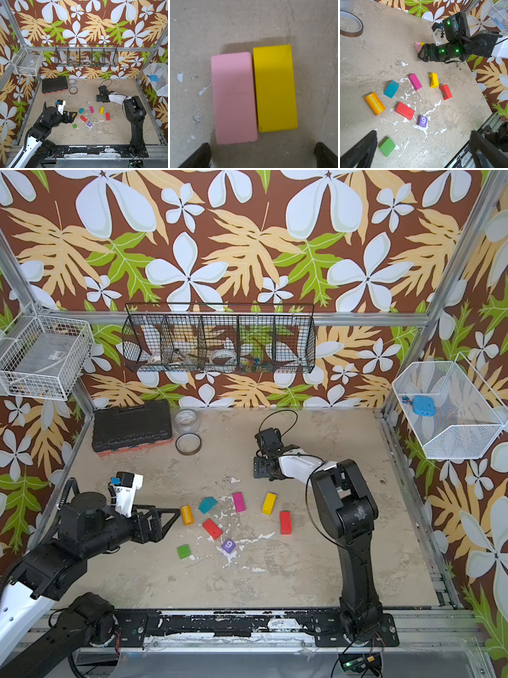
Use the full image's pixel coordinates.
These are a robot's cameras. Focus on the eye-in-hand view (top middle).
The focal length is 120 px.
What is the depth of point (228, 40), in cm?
10.3
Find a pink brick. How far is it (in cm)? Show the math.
Location: (234, 97)
Edges: (213, 99), (254, 96)
Apparent span = √((254 - 213)² + (99 - 96)²) = 41 px
Physical span ≈ 3.0 cm
Distance from the camera = focal length × physical span / apparent span = 120 × 3.0 / 41 = 8.8 cm
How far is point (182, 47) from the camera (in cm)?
10.3
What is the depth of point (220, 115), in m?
0.086
